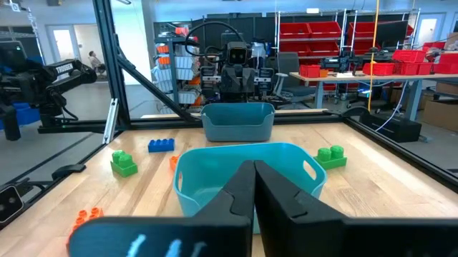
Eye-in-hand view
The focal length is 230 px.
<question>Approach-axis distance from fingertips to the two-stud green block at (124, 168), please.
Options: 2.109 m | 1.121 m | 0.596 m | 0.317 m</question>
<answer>0.317 m</answer>
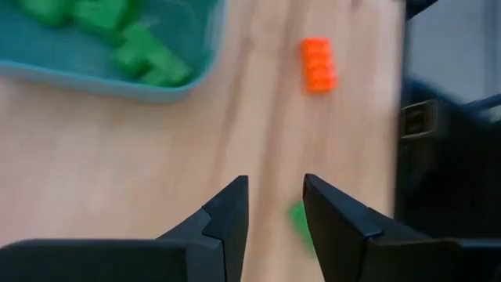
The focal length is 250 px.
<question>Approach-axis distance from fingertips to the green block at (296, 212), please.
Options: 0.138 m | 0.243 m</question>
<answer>0.138 m</answer>
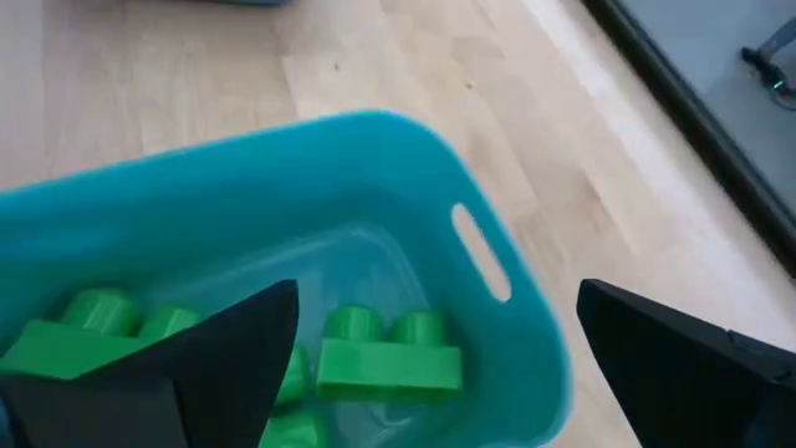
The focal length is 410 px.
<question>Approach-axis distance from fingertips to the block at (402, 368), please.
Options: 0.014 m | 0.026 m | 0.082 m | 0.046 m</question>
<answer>0.046 m</answer>
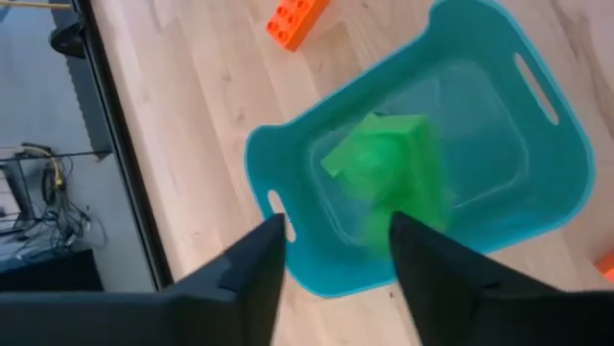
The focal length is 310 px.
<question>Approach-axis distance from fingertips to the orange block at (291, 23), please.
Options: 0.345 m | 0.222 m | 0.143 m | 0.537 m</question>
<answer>0.222 m</answer>
